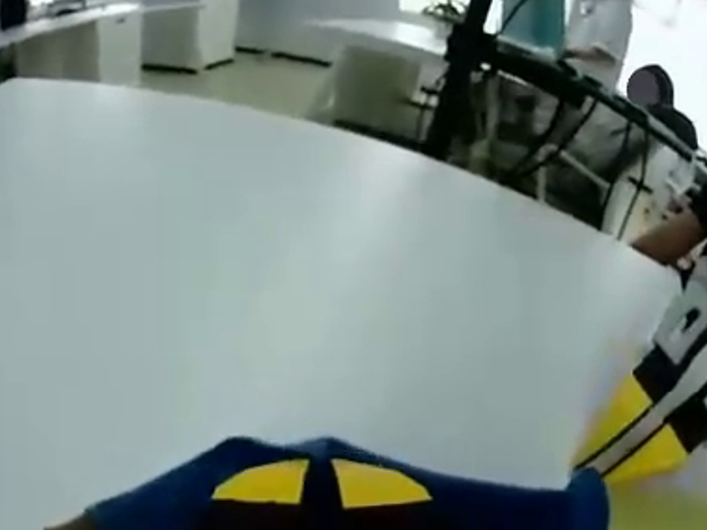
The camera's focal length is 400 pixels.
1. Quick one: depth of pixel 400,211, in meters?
0.297
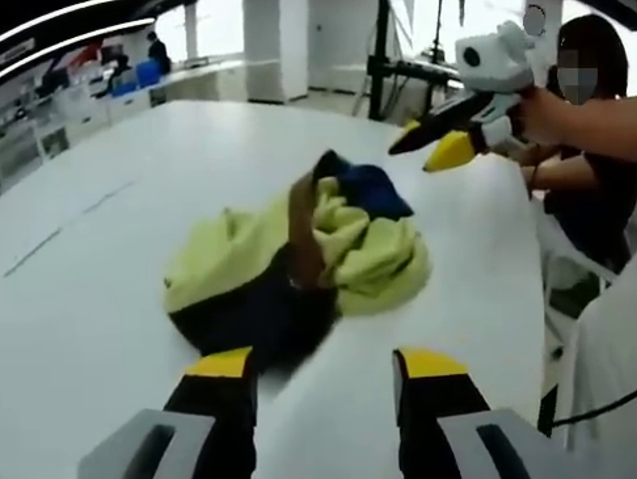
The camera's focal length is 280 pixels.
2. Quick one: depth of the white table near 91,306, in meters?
0.190
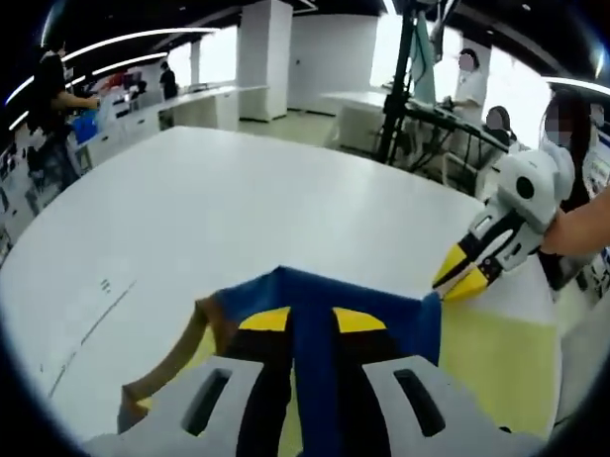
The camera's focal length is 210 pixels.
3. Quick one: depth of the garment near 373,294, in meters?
0.173
